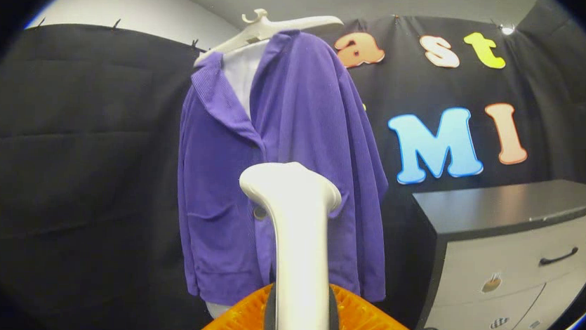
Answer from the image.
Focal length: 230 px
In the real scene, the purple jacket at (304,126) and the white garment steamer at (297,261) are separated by 27.1 centimetres, point to point.
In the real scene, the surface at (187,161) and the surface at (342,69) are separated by 35.7 centimetres, point to point.
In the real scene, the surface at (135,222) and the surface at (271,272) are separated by 72.8 centimetres, point to point.
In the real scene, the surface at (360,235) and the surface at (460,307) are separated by 24.3 centimetres, point to point.
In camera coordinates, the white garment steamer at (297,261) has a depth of 12.0 centimetres.
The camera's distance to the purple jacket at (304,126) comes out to 35.6 centimetres.
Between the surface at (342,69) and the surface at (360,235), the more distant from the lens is the surface at (342,69).
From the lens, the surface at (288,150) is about 34.0 centimetres away.
